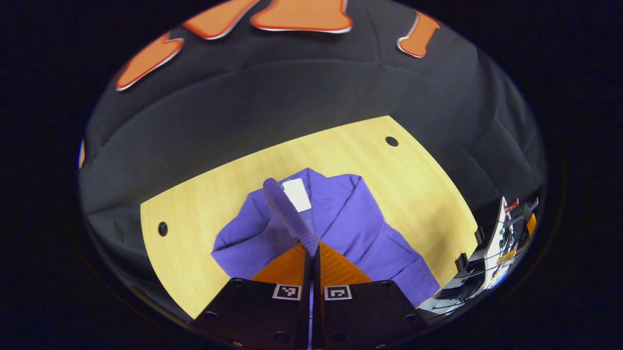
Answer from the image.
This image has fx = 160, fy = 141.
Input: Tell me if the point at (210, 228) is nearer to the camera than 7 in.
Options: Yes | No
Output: No
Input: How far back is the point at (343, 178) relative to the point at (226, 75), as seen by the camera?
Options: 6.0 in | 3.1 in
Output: 6.0 in
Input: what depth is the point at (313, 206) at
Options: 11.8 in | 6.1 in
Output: 11.8 in
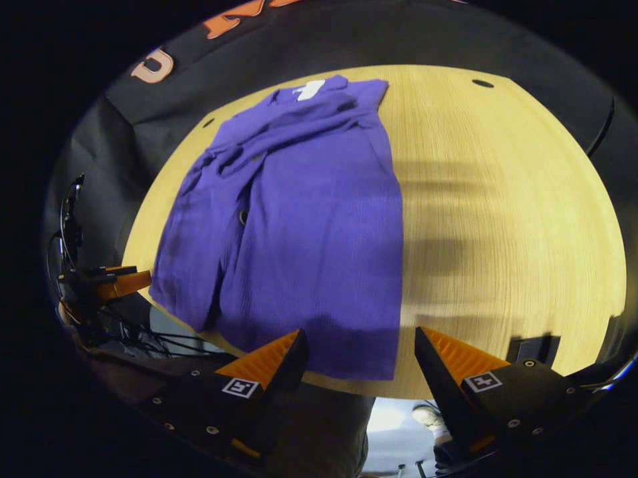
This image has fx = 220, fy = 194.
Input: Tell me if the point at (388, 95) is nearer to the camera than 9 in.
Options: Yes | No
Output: No
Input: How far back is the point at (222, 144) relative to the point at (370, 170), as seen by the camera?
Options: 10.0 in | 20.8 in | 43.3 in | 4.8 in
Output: 4.8 in
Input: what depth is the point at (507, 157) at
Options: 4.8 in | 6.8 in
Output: 6.8 in
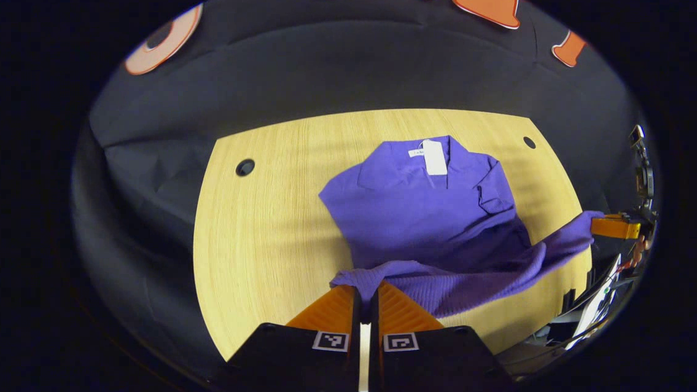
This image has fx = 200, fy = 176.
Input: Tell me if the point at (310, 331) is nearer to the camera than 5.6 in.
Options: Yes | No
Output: Yes
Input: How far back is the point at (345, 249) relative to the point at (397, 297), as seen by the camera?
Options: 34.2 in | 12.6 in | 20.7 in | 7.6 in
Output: 7.6 in
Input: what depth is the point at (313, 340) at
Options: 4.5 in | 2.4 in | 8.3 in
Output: 2.4 in
